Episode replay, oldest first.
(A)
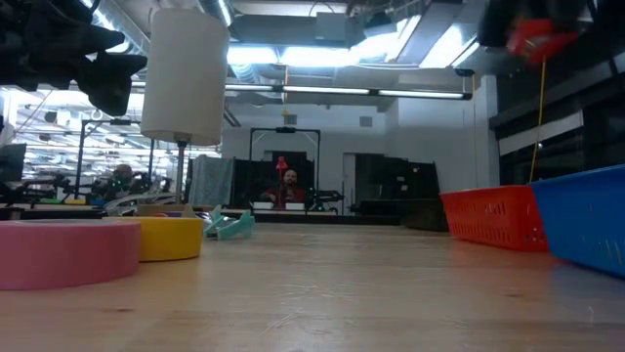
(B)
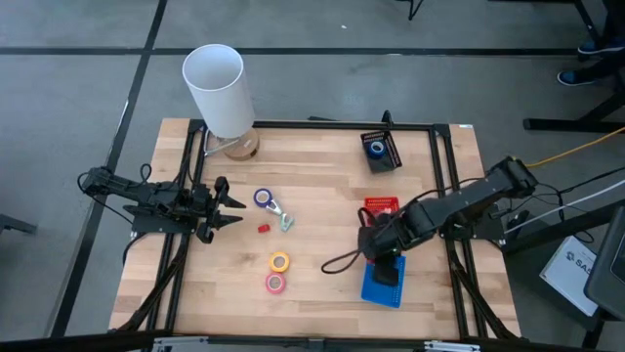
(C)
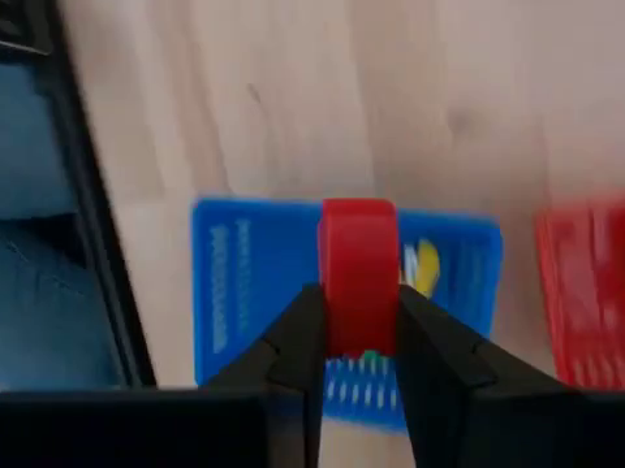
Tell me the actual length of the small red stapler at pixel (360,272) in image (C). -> Roughly 36mm at its longest.
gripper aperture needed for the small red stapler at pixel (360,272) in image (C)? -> Approximately 17mm.
